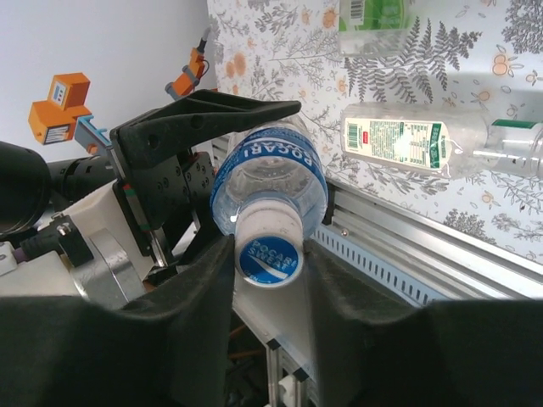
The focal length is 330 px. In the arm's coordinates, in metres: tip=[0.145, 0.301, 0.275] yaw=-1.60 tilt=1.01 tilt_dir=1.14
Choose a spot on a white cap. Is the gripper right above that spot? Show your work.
White cap: pixel (269, 252)
Going straight down, the gripper lands at: (502, 149)
Error right in the picture: about 0.011 m (measured parallel to the ground, though from here the point appears left of the landing spot)
Error up in the picture: about 0.006 m (measured parallel to the ground, though from here the point appears below the landing spot)
Picture right, in the arm's axes = (cos(yaw), sin(yaw)) = (cos(-1.60), sin(-1.60)) = (-0.029, -1.000)
Picture up, in the arm's axes = (-sin(yaw), cos(yaw)) = (1.000, -0.029)
Move = error right * picture right + error up * picture up = 0.011 * (-0.029, -1.000) + 0.006 * (1.000, -0.029) = (0.006, -0.011) m
New position = tip + move = (0.145, 0.301) + (0.006, -0.011) = (0.151, 0.290) m
Distance to move = sqrt(0.006^2 + (-0.011)^2) = 0.013 m
Lined up (within 0.02 m)? 0.013 < 0.02, so yes
